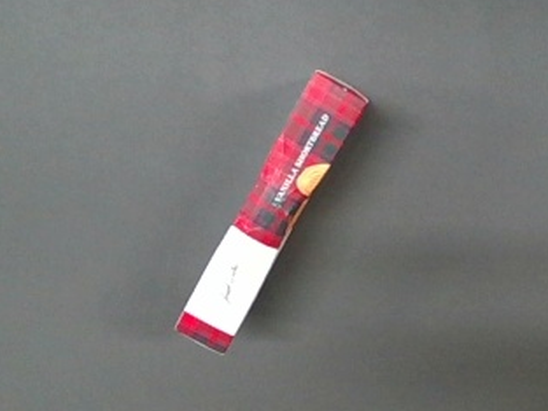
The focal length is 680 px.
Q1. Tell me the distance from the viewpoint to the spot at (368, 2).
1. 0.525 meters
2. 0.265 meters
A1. 1.

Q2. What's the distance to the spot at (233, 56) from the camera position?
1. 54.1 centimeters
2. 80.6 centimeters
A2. 1.

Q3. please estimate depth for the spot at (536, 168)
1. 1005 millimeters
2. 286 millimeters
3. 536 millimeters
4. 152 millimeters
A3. 3.

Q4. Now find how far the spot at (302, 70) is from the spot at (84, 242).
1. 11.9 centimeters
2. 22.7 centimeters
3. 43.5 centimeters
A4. 2.

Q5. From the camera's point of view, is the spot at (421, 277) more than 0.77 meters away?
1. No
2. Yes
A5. 1.

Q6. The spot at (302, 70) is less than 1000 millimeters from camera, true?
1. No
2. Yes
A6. 2.

